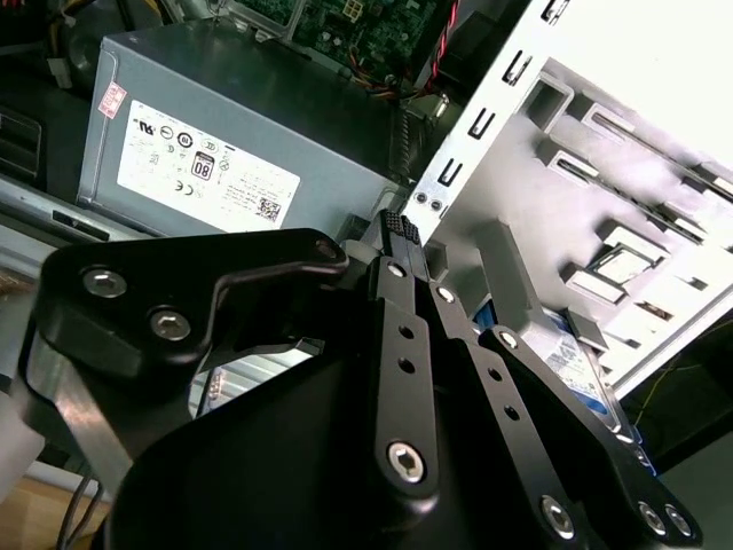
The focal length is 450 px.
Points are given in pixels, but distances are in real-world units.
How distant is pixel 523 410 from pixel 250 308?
60 millimetres

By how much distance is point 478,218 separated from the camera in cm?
37.4

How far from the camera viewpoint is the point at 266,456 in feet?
0.212

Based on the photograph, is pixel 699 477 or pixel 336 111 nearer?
pixel 336 111

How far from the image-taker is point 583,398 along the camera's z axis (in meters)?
0.323

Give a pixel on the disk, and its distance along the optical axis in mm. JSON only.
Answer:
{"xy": [585, 372], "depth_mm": 353}

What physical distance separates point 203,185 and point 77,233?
68mm

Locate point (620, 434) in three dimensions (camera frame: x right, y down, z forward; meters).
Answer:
(0.175, 0.111, 0.307)

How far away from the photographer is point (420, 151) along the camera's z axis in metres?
0.258

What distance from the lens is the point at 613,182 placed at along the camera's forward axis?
1.152 ft

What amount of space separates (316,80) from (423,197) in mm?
131

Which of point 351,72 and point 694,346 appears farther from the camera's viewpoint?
point 694,346

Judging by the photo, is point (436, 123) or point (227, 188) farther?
point (436, 123)

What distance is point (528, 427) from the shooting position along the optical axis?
0.082 meters

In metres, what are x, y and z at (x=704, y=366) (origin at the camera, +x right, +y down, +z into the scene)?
(1.096, 0.301, 1.446)

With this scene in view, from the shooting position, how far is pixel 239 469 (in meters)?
0.061

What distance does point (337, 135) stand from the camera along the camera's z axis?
0.214 metres

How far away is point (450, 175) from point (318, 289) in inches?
3.69
